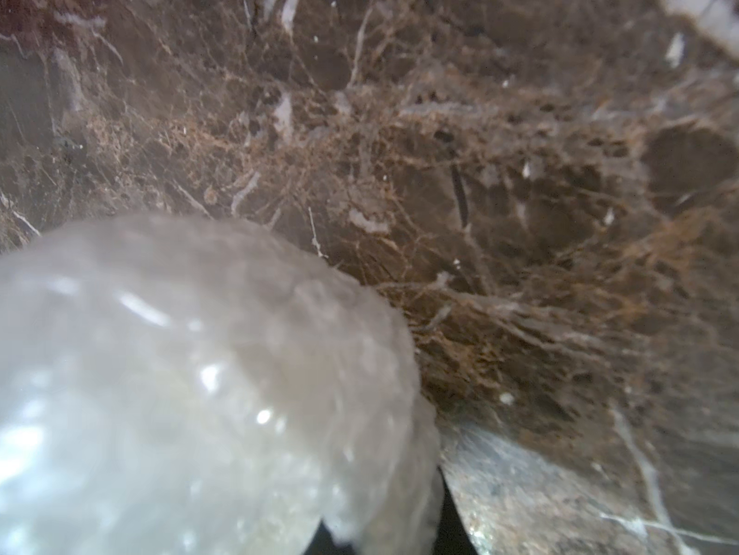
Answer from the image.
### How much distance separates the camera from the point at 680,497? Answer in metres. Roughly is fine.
Roughly 0.08 m

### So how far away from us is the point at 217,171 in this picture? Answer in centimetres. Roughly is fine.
Roughly 14 cm

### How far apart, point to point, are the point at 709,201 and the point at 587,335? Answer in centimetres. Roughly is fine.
Roughly 4 cm

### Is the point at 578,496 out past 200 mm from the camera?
No

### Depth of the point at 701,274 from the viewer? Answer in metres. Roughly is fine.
Roughly 0.06 m

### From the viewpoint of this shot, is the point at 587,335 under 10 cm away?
Yes

